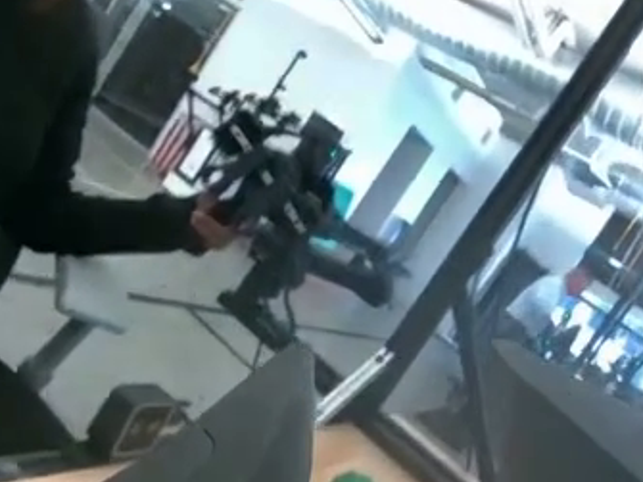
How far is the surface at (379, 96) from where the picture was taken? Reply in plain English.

Depth: 3.89 metres.

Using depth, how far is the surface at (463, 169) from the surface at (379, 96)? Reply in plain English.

The distance is about 0.69 metres.

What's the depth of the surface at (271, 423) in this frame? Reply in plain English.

It's roughly 0.08 metres from the lens.

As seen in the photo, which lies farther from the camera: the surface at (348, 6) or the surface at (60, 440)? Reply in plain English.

It would be the surface at (348, 6).

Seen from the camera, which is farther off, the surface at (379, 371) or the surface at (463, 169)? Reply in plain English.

Farther: the surface at (463, 169)

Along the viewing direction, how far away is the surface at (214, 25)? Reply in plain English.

Approximately 4.06 metres.

